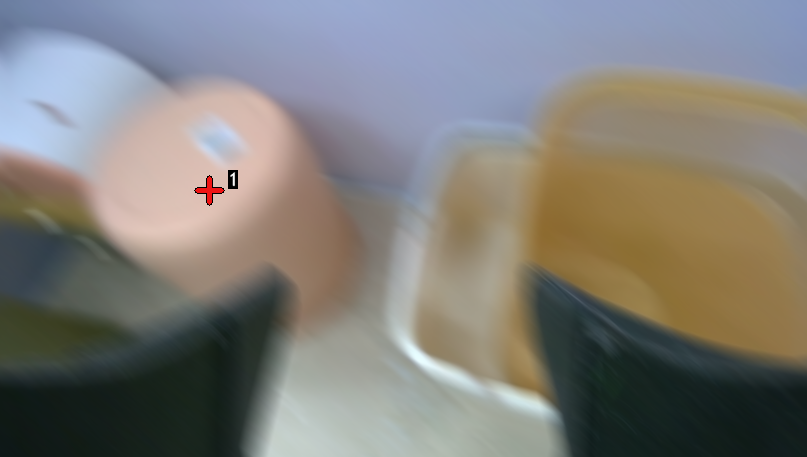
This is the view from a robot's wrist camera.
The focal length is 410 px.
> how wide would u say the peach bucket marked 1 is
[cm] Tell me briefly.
Around 20.2 cm across.
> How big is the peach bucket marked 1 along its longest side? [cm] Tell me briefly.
About 31.4 cm.
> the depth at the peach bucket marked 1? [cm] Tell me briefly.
I'd say 36.4 cm.
